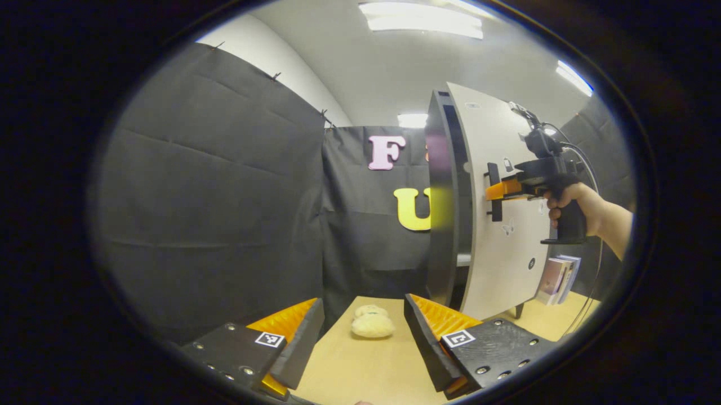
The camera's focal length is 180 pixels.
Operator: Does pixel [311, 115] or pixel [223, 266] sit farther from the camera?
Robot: Pixel [311, 115]
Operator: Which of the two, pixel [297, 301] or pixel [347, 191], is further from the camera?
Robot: Pixel [347, 191]
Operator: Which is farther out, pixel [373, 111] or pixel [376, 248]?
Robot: Pixel [373, 111]
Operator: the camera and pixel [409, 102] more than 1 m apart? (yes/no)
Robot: Yes
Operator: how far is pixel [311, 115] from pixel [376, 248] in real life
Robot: 1.152 m
